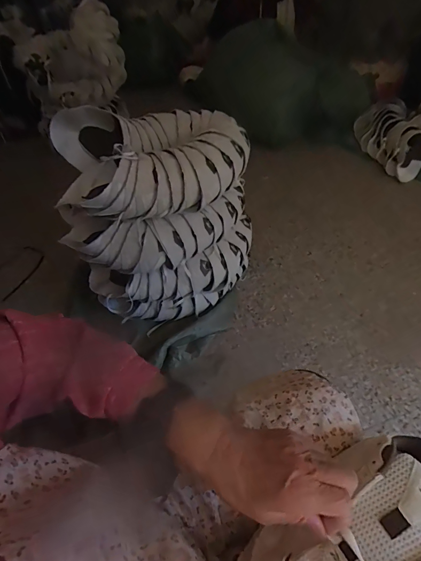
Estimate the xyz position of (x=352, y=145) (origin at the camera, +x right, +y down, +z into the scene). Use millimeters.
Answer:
(673, -638, 1614)

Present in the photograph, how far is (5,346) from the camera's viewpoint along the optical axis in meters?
0.299

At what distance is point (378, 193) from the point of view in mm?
1394

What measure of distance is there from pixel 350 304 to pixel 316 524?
81.4 cm

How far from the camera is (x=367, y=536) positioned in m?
0.292

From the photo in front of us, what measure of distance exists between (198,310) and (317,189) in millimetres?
809

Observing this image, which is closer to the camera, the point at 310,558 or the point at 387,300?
the point at 310,558

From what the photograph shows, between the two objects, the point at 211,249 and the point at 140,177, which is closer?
the point at 140,177

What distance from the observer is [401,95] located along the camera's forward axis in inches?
62.28

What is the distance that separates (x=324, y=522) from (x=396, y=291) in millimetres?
903

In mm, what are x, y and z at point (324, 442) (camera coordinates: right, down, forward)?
(125, 178, 377)

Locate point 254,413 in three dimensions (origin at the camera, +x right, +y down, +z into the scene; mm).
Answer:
(52, 158, 405)

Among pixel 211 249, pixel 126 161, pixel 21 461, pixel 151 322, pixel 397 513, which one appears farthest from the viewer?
pixel 151 322

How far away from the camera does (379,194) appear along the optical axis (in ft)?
4.568

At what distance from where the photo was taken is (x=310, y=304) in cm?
104.5

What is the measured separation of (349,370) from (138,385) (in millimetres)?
718

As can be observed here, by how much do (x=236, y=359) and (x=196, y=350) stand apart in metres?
0.117

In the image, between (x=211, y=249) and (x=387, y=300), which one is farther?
(x=387, y=300)

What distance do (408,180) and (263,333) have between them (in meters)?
1.002

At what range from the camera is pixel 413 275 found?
1093mm

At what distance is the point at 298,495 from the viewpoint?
0.278 metres

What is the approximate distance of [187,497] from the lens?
1.199 ft

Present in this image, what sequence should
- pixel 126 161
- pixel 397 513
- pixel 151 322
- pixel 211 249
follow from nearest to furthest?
pixel 397 513 < pixel 126 161 < pixel 211 249 < pixel 151 322
